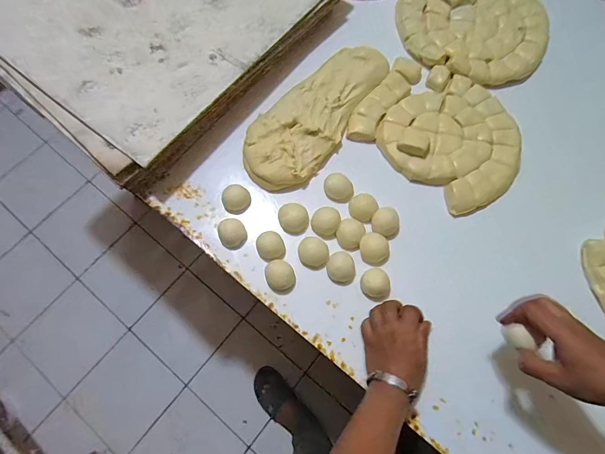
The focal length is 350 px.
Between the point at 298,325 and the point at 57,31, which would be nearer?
the point at 298,325

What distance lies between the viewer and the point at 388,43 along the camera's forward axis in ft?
2.520

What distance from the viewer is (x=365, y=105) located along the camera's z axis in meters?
0.676

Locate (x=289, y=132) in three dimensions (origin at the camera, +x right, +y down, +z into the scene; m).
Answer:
(-0.023, -0.172, 0.635)

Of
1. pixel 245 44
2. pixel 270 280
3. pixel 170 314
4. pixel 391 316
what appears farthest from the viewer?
pixel 170 314

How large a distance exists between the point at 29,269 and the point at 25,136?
68.1 cm

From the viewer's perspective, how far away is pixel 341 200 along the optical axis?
0.616 metres

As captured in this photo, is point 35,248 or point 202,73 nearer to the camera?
point 202,73

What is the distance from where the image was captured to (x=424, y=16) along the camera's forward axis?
76.8cm

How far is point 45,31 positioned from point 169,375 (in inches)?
43.56

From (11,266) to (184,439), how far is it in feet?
3.253

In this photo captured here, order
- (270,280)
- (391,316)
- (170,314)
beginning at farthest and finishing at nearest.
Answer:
(170,314) > (270,280) > (391,316)

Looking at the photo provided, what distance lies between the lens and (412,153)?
24.91 inches

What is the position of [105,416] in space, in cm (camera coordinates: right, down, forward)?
(-70.6, 67.9, 125.1)

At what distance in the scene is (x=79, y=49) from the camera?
65.1 centimetres

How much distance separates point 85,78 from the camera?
0.628 metres

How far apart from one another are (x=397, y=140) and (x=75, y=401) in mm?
1424

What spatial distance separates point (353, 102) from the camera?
2.236 ft

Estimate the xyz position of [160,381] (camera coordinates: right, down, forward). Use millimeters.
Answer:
(-518, 567, 1280)

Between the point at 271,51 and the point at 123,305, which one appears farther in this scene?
the point at 123,305

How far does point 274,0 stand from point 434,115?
1.285 feet

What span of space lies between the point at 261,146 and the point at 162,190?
7.79 inches

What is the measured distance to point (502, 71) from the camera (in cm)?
71.1
